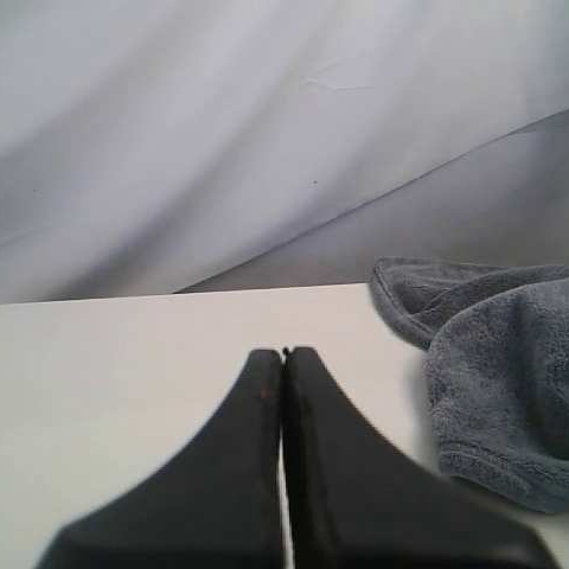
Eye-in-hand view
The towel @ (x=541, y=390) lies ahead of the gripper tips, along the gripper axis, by 15.2 centimeters.
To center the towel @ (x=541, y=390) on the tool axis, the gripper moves 13.0 centimeters to the right and 9.4 centimeters down.
